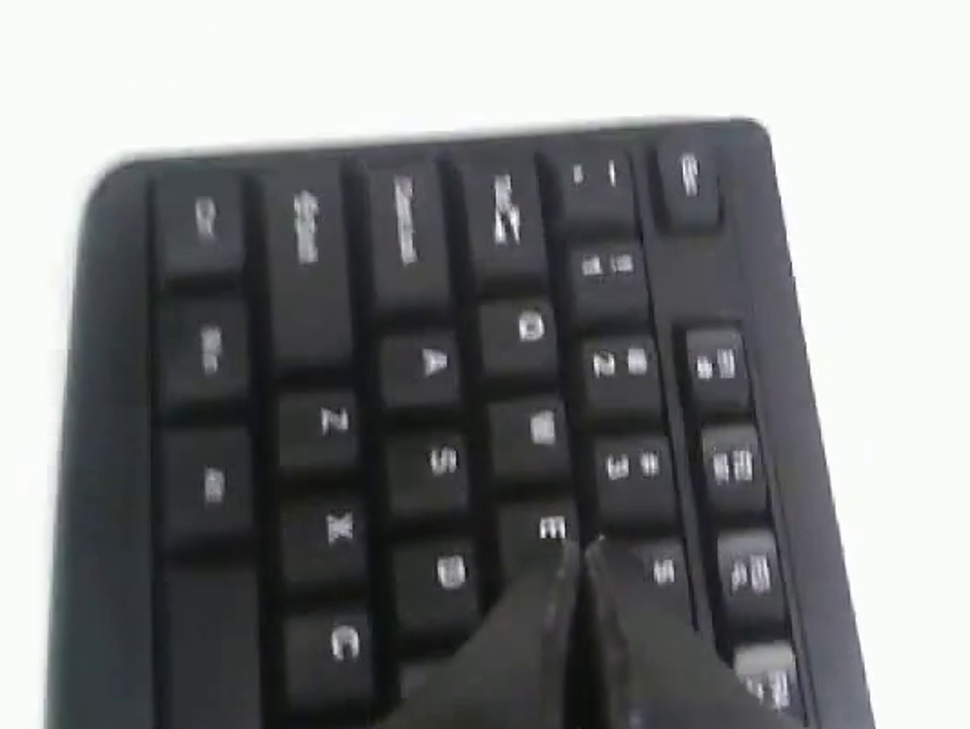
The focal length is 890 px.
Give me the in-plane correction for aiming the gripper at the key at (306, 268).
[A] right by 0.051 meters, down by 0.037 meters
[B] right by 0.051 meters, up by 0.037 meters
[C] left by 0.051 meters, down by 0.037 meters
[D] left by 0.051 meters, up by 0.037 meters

D

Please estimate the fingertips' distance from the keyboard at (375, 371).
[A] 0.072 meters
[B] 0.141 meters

A

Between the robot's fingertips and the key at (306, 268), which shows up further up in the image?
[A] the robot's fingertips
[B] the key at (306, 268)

B

